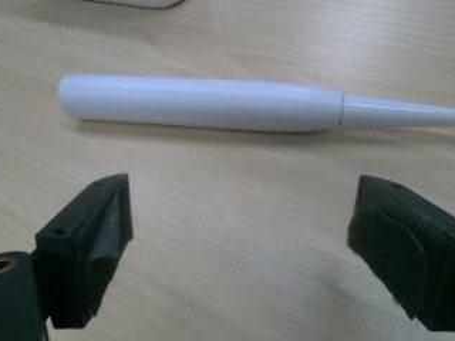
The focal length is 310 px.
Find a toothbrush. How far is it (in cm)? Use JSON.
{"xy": [208, 103], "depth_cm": 15.7}
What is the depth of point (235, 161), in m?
0.16
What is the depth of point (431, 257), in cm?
6.6
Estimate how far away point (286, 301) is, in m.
0.12
